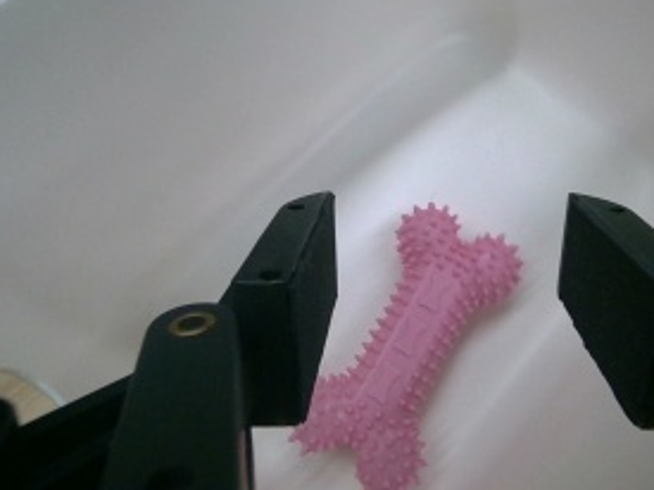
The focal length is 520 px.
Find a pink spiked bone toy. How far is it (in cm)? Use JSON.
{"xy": [460, 274], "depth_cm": 21.9}
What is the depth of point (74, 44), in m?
0.144
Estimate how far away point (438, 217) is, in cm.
22.7
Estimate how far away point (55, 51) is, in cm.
14.1
